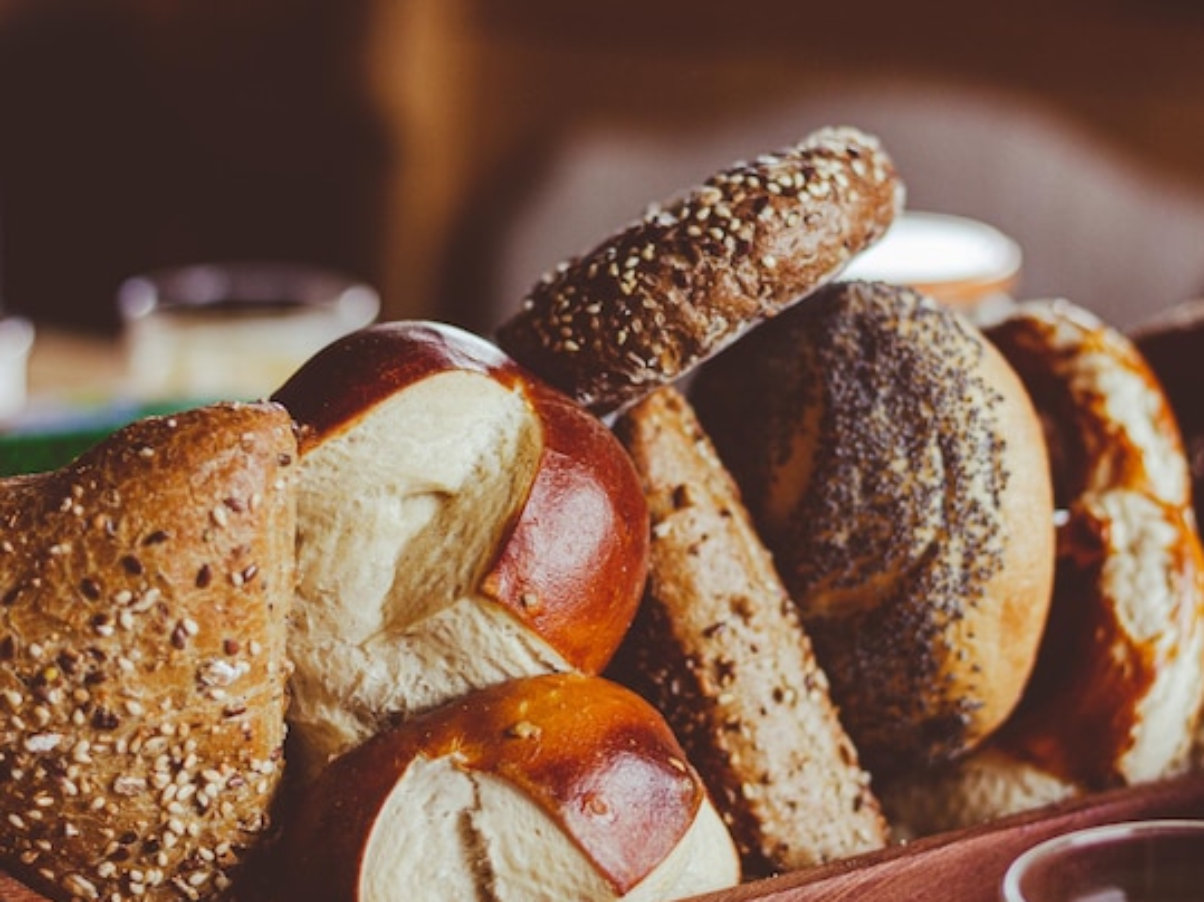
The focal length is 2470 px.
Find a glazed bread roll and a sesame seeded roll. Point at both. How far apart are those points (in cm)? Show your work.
Glazed bread roll: pixel (894, 510), depth ≈ 50.6 cm
Sesame seeded roll: pixel (702, 266), depth ≈ 47.7 cm
Difference across the image ≈ 6.2 cm
Depth difference = 50.6 - 47.7 = 2.9 cm
Straight-line distance = √(difference across the image² + depth difference²) = √(6.2² + 2.9²) = 6.8 cm
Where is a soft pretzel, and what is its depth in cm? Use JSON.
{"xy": [1102, 588], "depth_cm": 51.8}
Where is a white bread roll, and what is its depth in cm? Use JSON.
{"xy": [445, 532], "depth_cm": 46.4}
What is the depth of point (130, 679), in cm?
43.3
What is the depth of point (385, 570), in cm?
46.0
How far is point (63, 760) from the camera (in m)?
0.434
